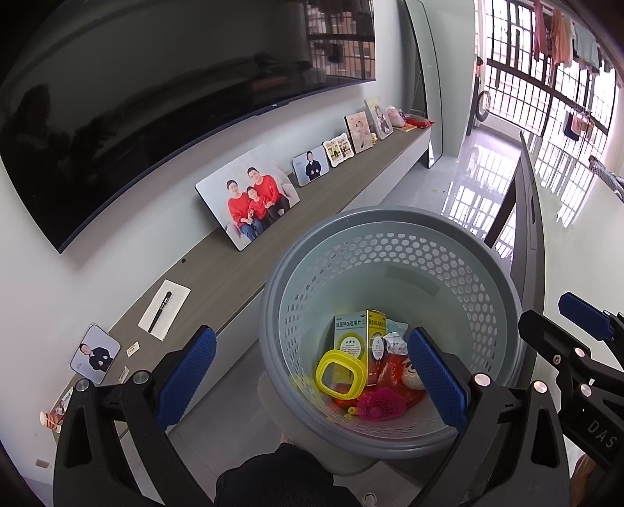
Query: The grey perforated basket seen at (460, 249) or point (315, 200): which one is nearer the camera? Reply in plain English.
Result: The grey perforated basket seen at (460, 249) is nearer.
Query: what is distance between point (462, 268) and the grey perforated basket seen at (460, 249)
[centimetres] Reply in plain English.
Result: About 2.7 cm apart.
Query: Quick sanity check: point (234, 150) more than 28 cm out from the camera?
Result: Yes.
Query: Depth estimate for point (383, 309), please. [centimetres] Reply in plain English.
Result: The camera is 39.2 cm from point (383, 309).
Query: Where along the depth axis is point (462, 268), counting from the camera (centimetres)? Reply in plain English.
Result: Looks like 25.7 cm.
Query: Is it point (278, 421) or point (253, 231) that's farther from the camera? Reply in plain English.
Result: Point (253, 231) sits farther back.
Query: Estimate the true distance between point (253, 231) and point (315, 200). [centimetres] Reply in plain English.
Result: Looks like 25.7 cm.
